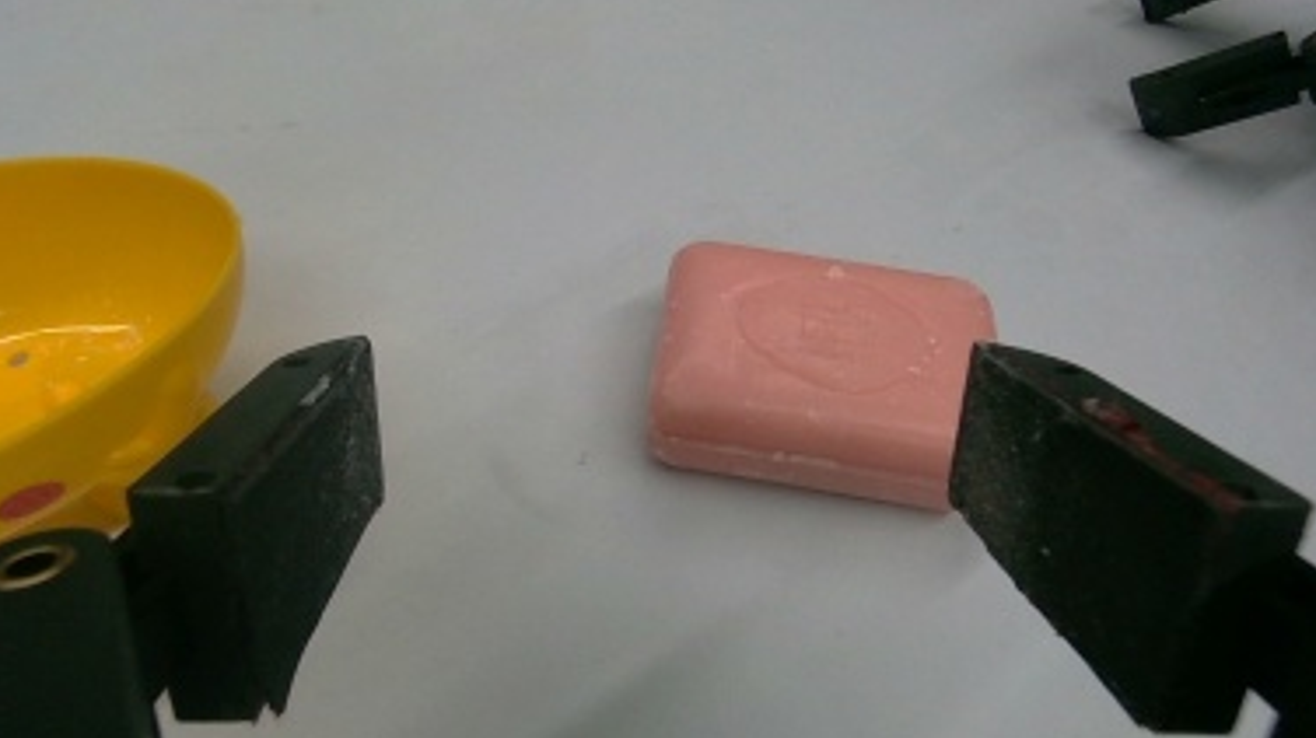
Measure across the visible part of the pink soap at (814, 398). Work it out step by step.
Physical span: about 5.3 cm
Opposite edges: (800, 485), (838, 261)
Apparent span = sqrt((838 - 800)^2 + (485 - 261)^2) = 227 px
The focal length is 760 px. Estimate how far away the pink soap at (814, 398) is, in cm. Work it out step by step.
Distance from the camera = focal length * physical span / apparent span = 760 * 5.3 / 227 = 17.7 cm
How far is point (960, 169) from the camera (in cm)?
24.5
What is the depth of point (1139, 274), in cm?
22.0
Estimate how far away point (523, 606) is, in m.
0.157
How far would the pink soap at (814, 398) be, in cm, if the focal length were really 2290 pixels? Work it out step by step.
Distance from the camera = focal length * physical span / apparent span = 2290 * 5.3 / 227 = 53.5 cm
